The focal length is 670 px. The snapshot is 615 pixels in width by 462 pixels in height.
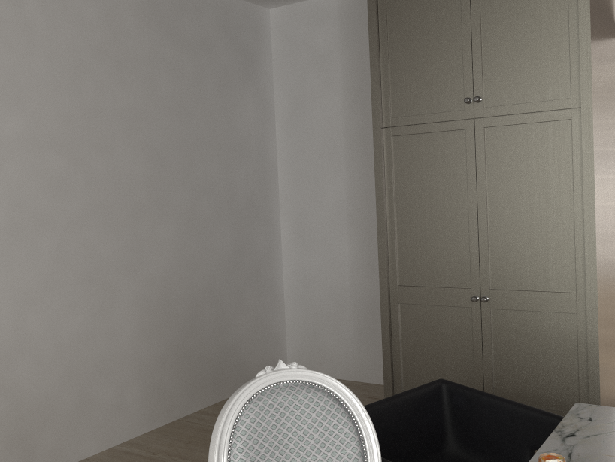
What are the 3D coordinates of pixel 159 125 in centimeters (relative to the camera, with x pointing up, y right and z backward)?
(55, -77, -353)

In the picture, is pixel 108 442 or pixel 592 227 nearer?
pixel 592 227

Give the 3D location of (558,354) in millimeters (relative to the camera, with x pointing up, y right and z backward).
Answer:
(-549, 1113, -2919)

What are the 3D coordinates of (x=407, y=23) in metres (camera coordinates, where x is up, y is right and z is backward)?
(1.01, 0.49, -3.21)

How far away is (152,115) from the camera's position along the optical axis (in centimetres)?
349

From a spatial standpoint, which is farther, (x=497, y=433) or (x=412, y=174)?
(x=412, y=174)

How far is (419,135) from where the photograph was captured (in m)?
3.22

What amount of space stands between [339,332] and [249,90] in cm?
160

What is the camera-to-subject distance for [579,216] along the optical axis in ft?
9.23

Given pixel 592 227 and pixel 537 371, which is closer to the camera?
pixel 592 227

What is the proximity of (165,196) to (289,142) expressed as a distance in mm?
1042

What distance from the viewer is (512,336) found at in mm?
3031

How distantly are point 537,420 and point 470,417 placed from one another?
22cm

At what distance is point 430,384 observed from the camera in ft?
6.53

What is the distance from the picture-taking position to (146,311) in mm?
3449

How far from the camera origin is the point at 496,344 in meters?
3.08

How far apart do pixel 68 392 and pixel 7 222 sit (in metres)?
0.82

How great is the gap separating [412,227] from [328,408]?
6.55 feet

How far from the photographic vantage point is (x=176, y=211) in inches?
143

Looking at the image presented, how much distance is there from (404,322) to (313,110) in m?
1.53

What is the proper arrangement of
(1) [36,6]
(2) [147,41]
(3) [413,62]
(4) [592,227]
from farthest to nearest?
(2) [147,41]
(3) [413,62]
(1) [36,6]
(4) [592,227]

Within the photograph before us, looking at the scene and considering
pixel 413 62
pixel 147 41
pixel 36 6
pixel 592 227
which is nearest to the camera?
pixel 592 227

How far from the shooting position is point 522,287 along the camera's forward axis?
2.99 m
